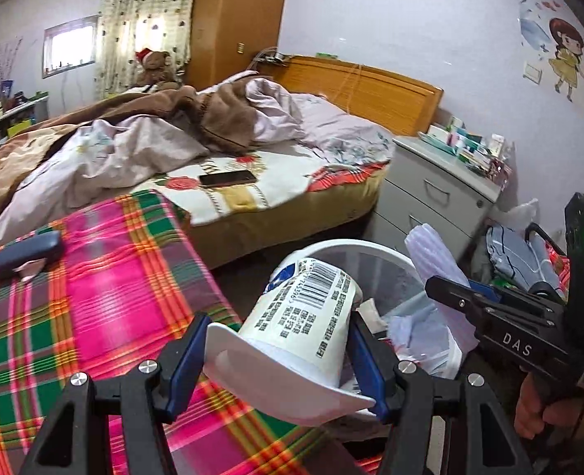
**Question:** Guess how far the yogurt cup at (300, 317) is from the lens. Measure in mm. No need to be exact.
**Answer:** ~97 millimeters

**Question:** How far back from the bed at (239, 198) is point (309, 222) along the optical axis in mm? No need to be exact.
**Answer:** ~146 millimeters

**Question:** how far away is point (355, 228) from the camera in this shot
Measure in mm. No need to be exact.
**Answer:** ~1023 millimeters

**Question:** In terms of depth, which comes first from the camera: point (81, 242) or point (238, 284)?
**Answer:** Point (81, 242)

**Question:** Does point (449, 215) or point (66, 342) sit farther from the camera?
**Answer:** Point (449, 215)

